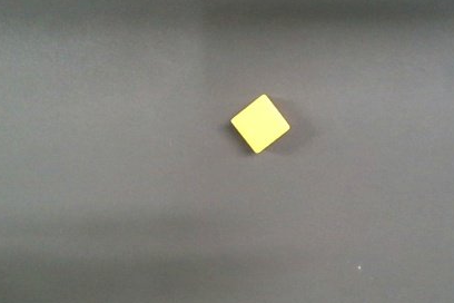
Query: How wide does the yellow block measure, in centimetres?
Result: 5.0
